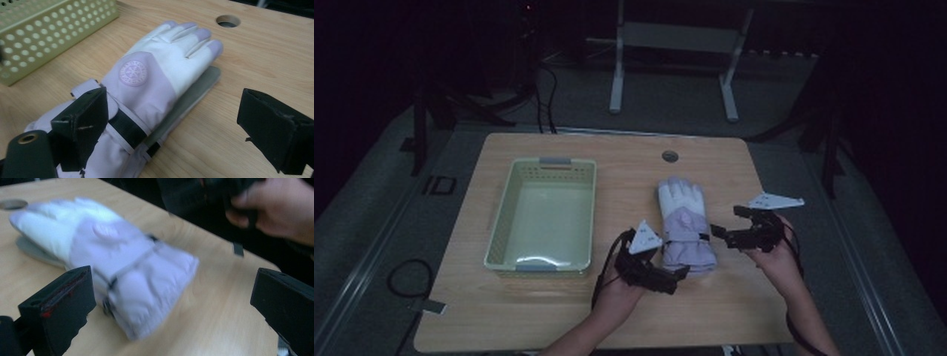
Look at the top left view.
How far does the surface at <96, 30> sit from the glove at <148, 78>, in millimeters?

About 251 mm apart.

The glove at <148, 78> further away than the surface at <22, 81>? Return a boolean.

False

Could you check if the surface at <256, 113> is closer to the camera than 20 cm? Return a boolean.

True

